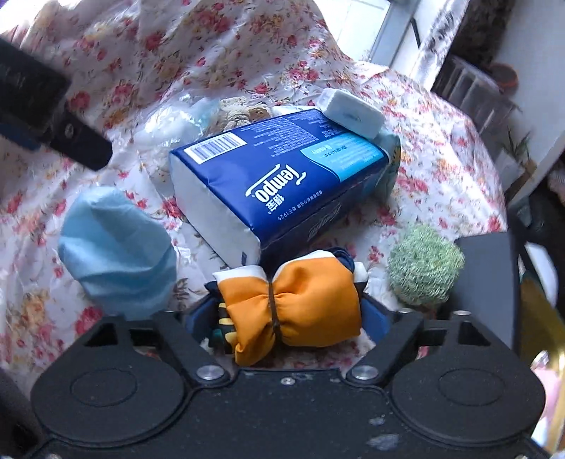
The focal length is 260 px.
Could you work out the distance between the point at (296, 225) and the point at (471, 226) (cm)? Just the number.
26.3
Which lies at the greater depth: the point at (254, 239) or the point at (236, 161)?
point at (236, 161)
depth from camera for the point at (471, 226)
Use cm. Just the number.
27.6
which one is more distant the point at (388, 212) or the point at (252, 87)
point at (252, 87)
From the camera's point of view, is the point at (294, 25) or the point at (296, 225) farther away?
point at (294, 25)
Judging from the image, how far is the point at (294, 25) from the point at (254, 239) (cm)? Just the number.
42.4
